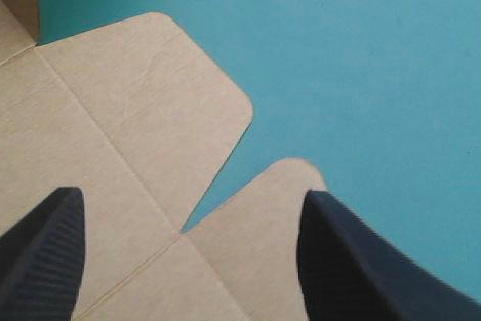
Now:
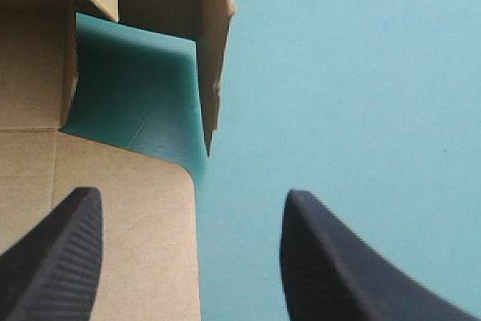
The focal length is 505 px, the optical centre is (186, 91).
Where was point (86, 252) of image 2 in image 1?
on the gripper
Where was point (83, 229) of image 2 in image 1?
on the gripper
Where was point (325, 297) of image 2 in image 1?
on the gripper
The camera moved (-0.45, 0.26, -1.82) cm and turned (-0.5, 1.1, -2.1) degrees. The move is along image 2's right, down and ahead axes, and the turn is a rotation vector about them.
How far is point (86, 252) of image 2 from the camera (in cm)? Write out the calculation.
In image 1: it moves with the camera, so can't triangulate
Depth by eye ≈ 10.5 cm
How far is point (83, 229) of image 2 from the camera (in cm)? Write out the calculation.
In image 1: it moves with the camera, so can't triangulate
Depth by eye ≈ 10.2 cm
